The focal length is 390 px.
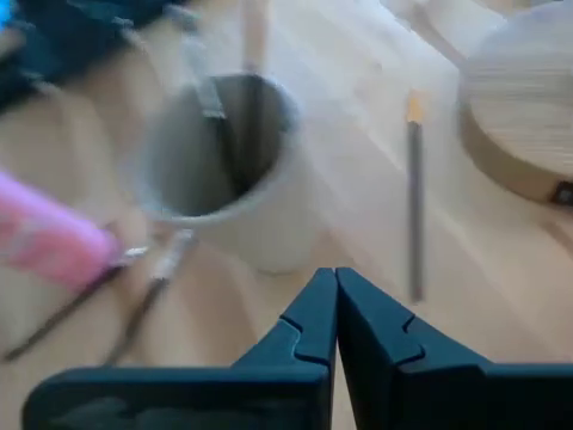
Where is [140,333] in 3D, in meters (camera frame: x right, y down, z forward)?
(-0.099, 0.081, 0.267)

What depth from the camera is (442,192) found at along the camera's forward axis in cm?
25.0

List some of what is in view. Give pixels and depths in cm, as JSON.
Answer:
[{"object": "cup", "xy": [226, 167], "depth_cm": 22.1}]

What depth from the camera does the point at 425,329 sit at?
6.7 centimetres

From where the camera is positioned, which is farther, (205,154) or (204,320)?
(204,320)

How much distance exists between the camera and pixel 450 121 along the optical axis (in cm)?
27.1

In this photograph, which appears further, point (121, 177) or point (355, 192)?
point (121, 177)

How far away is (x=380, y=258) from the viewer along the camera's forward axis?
242 mm

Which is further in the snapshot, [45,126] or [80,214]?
[45,126]

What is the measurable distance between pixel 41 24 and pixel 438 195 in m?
0.421

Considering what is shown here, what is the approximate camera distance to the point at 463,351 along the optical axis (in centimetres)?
6.0

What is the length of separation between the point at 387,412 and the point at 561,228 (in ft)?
0.708

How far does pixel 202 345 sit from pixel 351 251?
0.114m

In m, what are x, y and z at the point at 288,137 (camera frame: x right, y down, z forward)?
(0.001, -0.035, 0.178)

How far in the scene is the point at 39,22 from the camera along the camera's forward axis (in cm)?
39.9

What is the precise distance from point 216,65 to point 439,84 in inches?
8.07

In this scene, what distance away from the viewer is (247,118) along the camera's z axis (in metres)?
0.202

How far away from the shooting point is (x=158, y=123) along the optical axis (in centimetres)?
19.5
